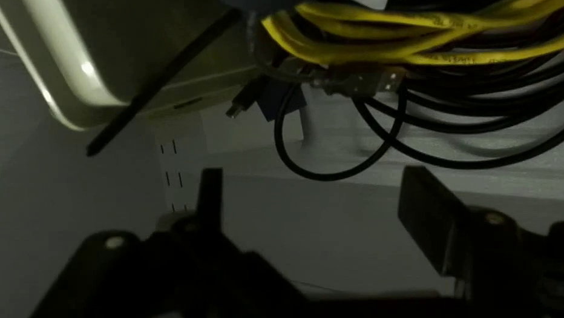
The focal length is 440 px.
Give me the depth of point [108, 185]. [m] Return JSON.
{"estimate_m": 0.502}

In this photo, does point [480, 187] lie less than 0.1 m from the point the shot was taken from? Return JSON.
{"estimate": false}

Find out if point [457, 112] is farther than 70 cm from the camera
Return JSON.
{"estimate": false}

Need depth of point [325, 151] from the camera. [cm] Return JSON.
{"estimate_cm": 41.7}

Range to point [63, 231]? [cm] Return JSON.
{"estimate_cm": 46.1}

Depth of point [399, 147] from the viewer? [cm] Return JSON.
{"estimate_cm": 35.6}

